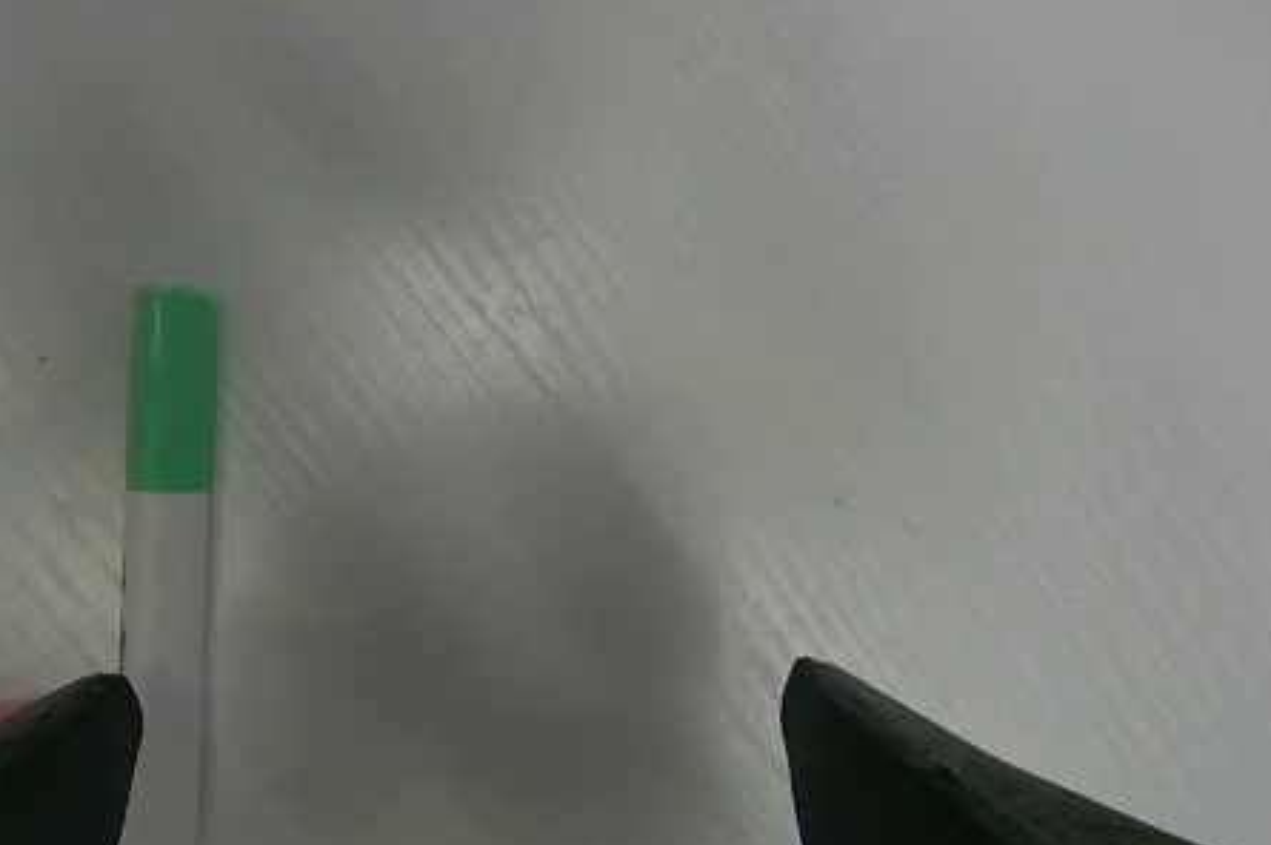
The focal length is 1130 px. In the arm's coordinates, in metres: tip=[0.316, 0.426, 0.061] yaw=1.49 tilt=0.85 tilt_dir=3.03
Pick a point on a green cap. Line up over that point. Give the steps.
Green cap: at (178, 318)
Going straight down, the gripper lands at: (458, 667)
Offset right in the image ≈ -0.041 m
Offset up in the image ≈ 0.054 m
Image right, in the arm's axes = (cos(yaw), sin(yaw)) = (cos(1.49), sin(1.49)) = (0.081, 0.997)
Image up, in the arm's axes = (-sin(yaw), cos(yaw)) = (-0.997, 0.081)
Move = offset right × image right + offset up × image up = -0.041 × (0.081, 0.997) + 0.054 × (-0.997, 0.081) = (-0.057, -0.037) m
Target = tip + move = (0.316, 0.426) + (-0.057, -0.037) = (0.259, 0.389) m
Length of the move = √((-0.057)² + (-0.037)²) = 0.068 m
Lined up before moving (within 0.02 m)? 0.068 ≥ 0.02, so no
